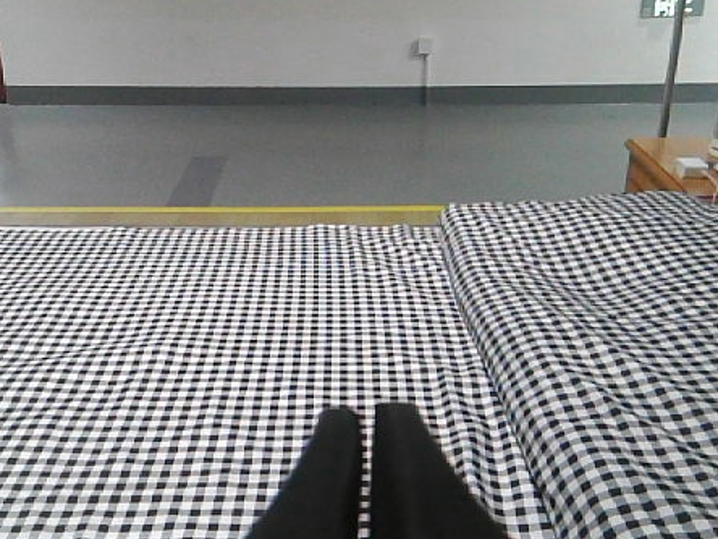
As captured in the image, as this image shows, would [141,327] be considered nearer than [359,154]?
Yes

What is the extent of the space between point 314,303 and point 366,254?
0.654 ft

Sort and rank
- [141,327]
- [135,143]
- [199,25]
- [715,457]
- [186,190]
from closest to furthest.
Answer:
[715,457], [141,327], [186,190], [135,143], [199,25]

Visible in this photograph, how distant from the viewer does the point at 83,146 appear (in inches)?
148.34

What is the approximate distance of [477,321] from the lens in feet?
3.509

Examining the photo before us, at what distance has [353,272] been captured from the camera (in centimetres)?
127.9

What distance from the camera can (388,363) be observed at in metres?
1.026

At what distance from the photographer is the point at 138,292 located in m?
1.224

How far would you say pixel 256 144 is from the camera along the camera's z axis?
374.4cm

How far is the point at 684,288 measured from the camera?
41.14 inches

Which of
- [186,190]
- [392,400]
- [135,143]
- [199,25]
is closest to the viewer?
[392,400]

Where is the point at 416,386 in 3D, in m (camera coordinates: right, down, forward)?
(0.070, 0.142, 0.977)

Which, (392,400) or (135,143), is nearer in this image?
(392,400)

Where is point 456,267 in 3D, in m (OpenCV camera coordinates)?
(0.150, -0.002, 1.225)

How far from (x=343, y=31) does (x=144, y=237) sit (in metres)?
3.125

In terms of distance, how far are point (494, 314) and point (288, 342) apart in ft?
0.903

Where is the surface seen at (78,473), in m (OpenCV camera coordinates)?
(-0.286, 0.208, 0.829)

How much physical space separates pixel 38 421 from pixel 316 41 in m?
3.695

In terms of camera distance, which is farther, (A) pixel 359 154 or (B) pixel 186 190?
(A) pixel 359 154

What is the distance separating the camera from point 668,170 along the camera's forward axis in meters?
1.773

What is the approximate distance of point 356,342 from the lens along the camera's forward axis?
1.076 metres

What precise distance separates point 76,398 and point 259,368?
217 mm

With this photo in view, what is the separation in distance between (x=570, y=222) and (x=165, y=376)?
2.202 feet
